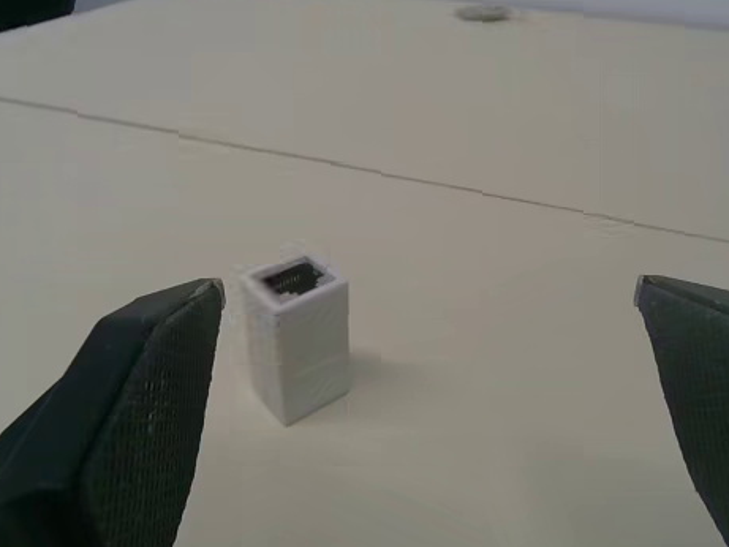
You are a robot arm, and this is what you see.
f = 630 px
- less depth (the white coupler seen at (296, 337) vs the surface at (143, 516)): The surface at (143, 516)
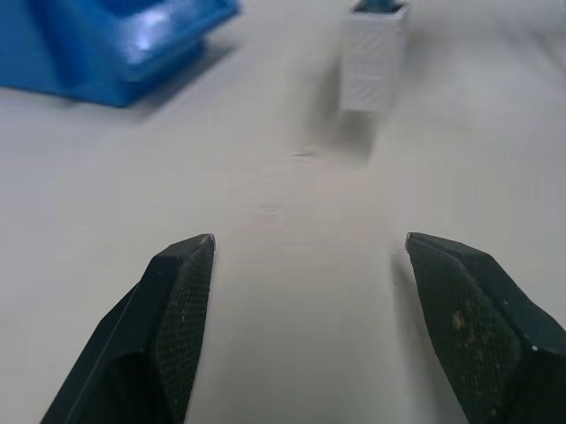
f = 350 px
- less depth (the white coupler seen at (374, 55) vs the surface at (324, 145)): The white coupler seen at (374, 55)
